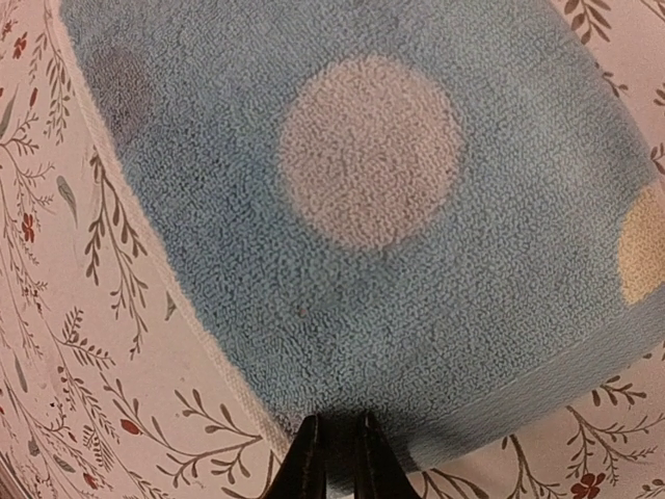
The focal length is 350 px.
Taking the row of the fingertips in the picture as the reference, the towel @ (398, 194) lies above it.
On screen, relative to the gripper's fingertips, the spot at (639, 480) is lower.
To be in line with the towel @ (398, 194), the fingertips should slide 1.4 centimetres to the right.
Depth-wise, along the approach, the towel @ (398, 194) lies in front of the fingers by 1.8 centimetres.
